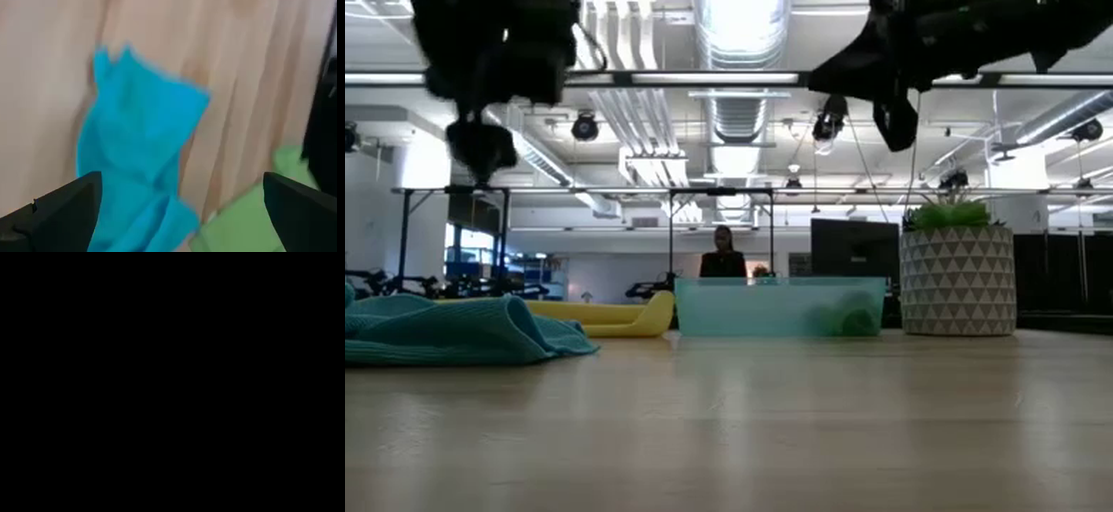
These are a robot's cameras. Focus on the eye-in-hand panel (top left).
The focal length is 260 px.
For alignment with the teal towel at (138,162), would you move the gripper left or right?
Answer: left
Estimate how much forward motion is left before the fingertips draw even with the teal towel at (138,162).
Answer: about 14.2 centimeters
